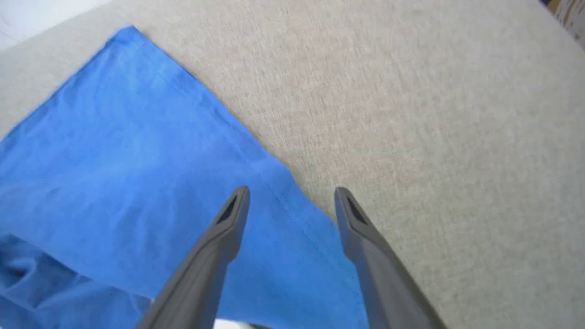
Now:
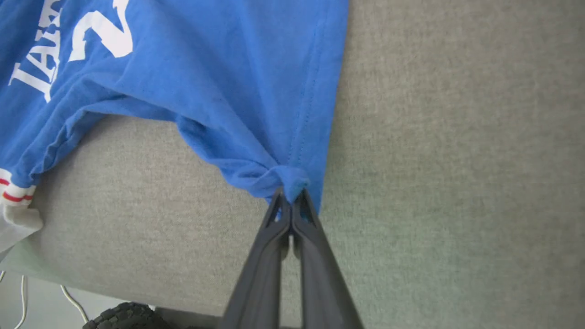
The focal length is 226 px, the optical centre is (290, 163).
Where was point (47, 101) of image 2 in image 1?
out of view
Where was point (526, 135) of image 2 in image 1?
[394, 210]
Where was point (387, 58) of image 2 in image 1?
[294, 161]
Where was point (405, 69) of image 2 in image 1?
[307, 169]
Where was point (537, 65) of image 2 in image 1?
[393, 159]
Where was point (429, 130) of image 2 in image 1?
[330, 213]
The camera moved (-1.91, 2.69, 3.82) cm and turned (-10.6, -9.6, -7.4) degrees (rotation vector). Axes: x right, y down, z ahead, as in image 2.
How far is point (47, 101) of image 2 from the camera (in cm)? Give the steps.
Match in image 1: out of view, so can't triangulate
Depth by eye: about 18.4 cm
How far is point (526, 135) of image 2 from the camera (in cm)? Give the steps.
Match in image 1: (394, 210)
Lens distortion: too large to triangulate
Depth by eye: about 9.7 cm
